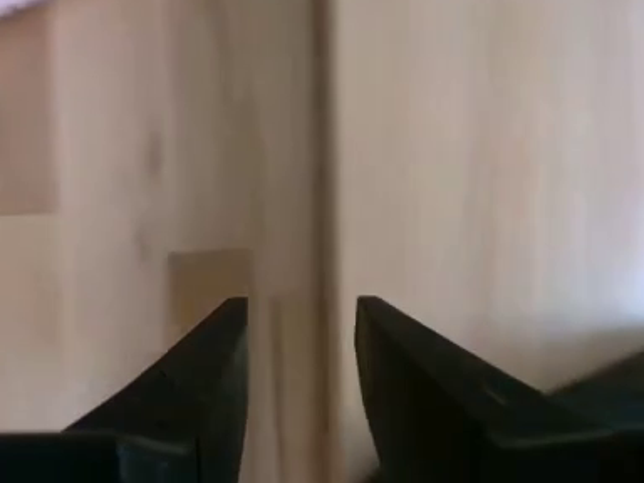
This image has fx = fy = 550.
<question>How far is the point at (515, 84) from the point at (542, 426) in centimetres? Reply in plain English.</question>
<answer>The real-world distance between the point at (515, 84) and the point at (542, 426) is approximately 20.2 centimetres.</answer>
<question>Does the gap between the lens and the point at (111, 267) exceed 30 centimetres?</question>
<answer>nope</answer>
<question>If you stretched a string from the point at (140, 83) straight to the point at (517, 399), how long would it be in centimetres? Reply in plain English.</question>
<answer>A straight line from the point at (140, 83) to the point at (517, 399) would be 20.8 centimetres long.</answer>
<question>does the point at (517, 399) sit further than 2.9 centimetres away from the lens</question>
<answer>yep</answer>
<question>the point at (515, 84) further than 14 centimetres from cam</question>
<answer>yep</answer>
